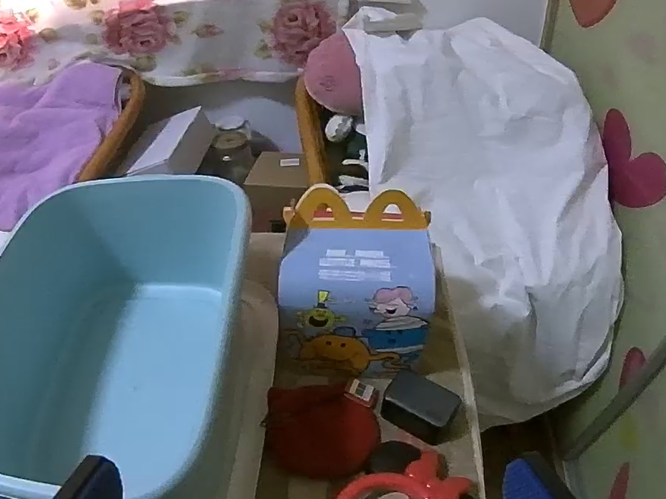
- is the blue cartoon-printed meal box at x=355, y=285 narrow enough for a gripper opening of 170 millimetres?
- Yes.
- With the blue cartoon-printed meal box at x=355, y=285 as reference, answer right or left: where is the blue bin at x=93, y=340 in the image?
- Left.
